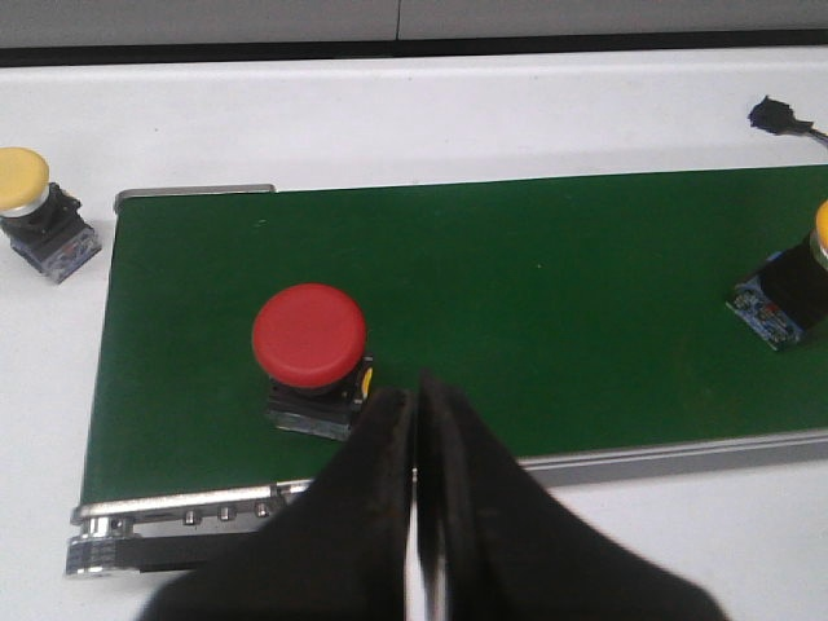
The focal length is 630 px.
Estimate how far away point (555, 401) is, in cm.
28.6
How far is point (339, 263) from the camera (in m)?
0.313
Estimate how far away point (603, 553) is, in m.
0.066
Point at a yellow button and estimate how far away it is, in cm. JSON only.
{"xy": [23, 171], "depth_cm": 31.9}
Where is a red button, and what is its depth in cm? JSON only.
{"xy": [308, 329], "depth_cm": 22.8}
